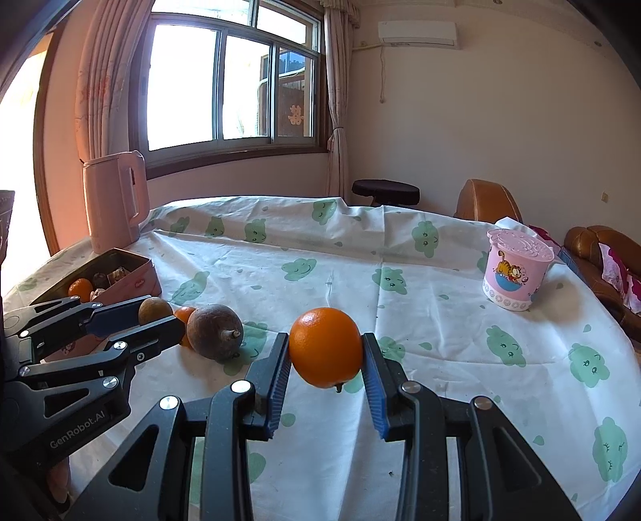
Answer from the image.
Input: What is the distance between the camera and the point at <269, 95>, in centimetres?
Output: 149.1
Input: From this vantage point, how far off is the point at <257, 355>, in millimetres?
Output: 202
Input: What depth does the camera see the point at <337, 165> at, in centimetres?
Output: 218.8
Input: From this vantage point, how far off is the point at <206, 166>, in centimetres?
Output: 123.4
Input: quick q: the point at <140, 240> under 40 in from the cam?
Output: Yes
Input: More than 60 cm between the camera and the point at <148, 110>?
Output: Yes
